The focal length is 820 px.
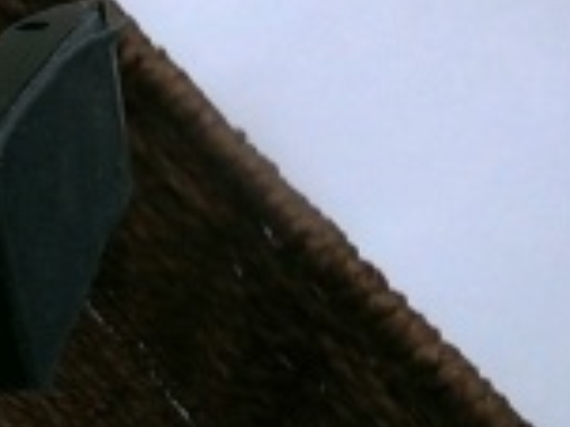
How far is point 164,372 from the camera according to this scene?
0.229 meters

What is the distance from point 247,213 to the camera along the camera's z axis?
0.139m

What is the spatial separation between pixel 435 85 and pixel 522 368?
0.111m

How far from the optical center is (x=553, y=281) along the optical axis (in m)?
0.275

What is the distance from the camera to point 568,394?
0.255m

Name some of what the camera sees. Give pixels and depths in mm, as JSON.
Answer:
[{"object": "basket", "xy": [288, 326], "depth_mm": 151}]

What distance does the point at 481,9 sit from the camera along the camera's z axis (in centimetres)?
33.3

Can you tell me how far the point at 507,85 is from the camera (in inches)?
12.40

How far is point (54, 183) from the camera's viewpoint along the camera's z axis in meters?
0.093

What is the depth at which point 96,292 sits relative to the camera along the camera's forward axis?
0.771 feet

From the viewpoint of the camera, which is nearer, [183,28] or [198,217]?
[198,217]

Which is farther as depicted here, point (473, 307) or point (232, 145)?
point (473, 307)

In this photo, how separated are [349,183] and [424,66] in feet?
0.214

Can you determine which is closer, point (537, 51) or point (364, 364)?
point (364, 364)

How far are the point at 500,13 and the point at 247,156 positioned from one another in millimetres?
234

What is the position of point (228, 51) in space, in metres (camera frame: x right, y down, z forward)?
(-0.020, -0.059, 0.293)

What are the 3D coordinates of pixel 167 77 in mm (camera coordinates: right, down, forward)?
(-20, -23, 139)

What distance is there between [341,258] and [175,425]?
0.116 meters
